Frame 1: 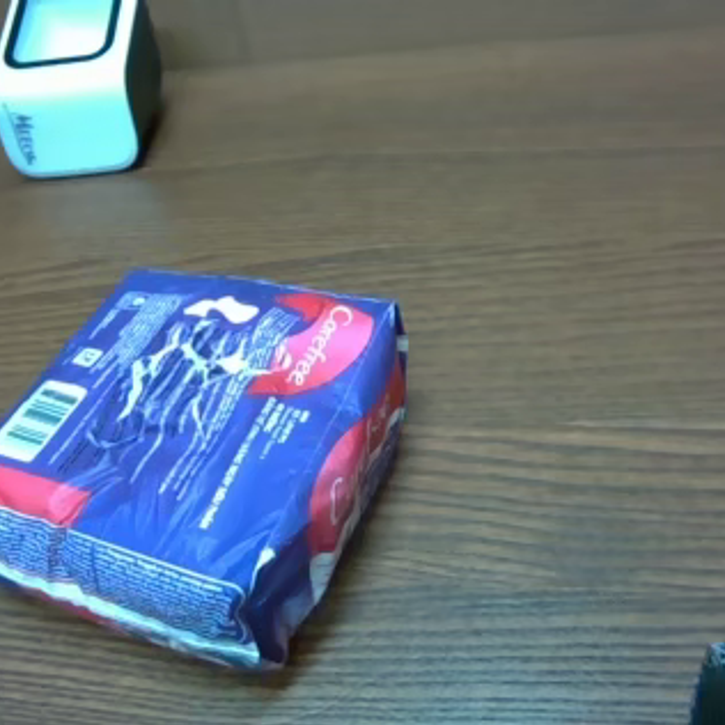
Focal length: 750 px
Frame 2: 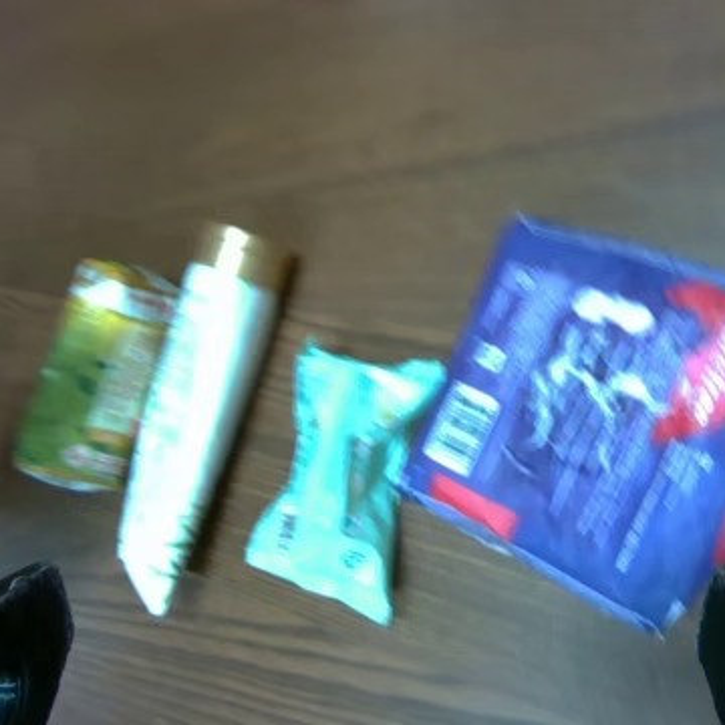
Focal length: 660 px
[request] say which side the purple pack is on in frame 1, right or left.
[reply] left
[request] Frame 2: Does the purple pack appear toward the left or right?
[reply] right
